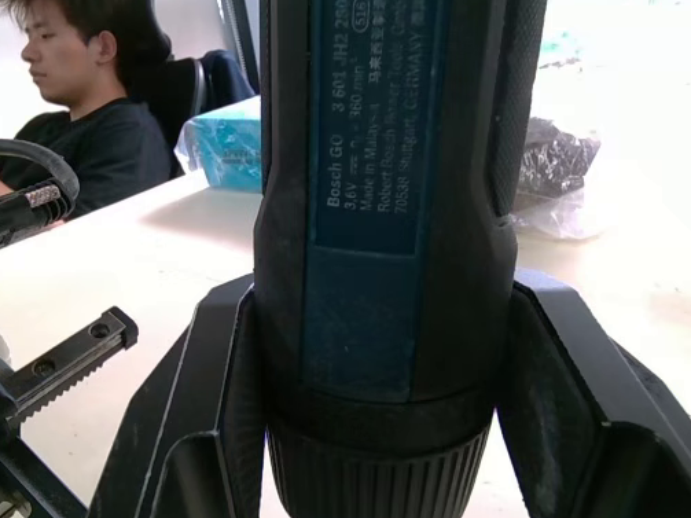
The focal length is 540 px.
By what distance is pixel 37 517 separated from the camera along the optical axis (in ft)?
0.410

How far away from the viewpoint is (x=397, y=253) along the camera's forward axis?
6.5 centimetres

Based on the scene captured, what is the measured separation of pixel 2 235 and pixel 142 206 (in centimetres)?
54.6

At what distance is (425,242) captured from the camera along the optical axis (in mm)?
64

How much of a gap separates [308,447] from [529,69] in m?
0.057

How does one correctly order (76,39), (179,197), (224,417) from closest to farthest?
(224,417) < (179,197) < (76,39)

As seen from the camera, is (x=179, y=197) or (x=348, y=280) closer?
(x=348, y=280)

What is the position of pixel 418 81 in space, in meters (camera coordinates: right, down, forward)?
(0.008, -0.019, 0.060)

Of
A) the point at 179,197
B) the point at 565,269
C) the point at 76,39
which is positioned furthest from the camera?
the point at 76,39

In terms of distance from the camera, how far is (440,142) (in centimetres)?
6.1

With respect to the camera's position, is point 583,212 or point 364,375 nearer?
point 364,375

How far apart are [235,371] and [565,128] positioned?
15.87 inches

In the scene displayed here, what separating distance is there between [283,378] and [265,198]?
25mm

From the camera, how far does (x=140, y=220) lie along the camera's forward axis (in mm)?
603

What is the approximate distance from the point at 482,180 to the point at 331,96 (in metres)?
0.020

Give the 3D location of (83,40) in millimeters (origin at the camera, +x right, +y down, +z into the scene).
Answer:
(-512, -427, 1016)

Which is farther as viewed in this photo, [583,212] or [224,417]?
[583,212]

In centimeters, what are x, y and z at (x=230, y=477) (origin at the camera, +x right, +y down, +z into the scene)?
(-1.3, 2.5, 6.1)

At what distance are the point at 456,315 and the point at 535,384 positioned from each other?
1.4 centimetres

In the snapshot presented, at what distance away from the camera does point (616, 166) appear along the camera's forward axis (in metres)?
0.416

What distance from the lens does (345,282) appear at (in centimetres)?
6.7

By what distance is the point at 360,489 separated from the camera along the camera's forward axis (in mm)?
78

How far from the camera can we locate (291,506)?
0.286 feet
